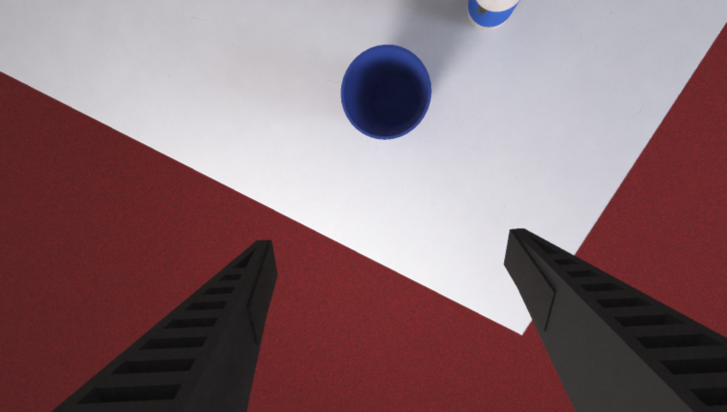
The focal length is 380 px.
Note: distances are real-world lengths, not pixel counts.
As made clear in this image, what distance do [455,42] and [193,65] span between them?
350mm

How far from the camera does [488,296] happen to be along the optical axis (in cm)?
50.4

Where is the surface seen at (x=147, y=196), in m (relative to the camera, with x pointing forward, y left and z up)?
(1.609, 0.919, 0.042)

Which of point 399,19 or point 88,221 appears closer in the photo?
point 399,19

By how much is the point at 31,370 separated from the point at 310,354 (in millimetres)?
1532

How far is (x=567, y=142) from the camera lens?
45.0cm

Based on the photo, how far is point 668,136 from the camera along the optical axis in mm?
1203

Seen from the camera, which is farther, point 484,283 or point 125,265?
point 125,265

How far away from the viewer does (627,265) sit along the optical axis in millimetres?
1301

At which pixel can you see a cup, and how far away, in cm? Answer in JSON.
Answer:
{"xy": [386, 92], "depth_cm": 47.4}

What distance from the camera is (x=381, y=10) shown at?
46.0 centimetres

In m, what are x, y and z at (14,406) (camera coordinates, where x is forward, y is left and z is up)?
(2.020, 1.862, -1.067)

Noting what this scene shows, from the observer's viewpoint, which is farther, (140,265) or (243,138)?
(140,265)

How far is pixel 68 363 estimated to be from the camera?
1.885 m

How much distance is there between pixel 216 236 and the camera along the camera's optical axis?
1.584 metres

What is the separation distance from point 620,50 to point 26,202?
2.262 meters

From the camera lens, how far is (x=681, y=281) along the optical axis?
127.9 centimetres

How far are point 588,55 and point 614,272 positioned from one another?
3.773 feet
